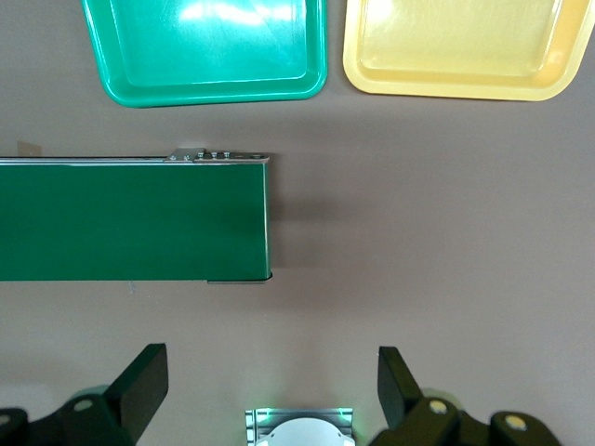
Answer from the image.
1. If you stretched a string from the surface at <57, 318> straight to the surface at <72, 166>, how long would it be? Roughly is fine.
Roughly 12 in.
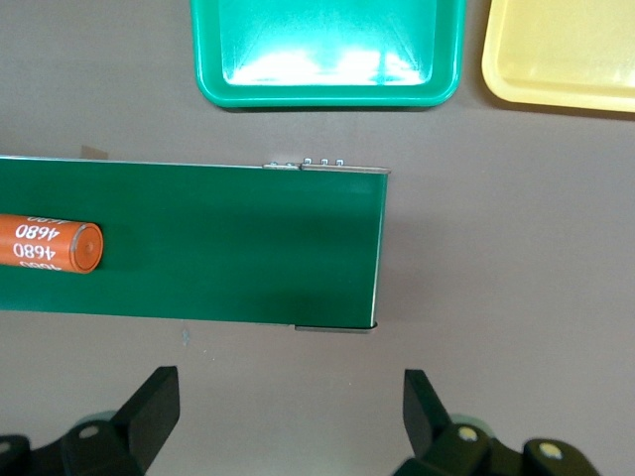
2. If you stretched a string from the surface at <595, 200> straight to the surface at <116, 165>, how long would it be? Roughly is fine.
Roughly 19 in.
